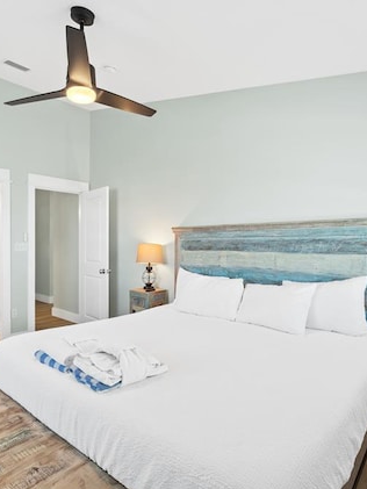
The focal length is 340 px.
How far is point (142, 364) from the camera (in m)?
1.671
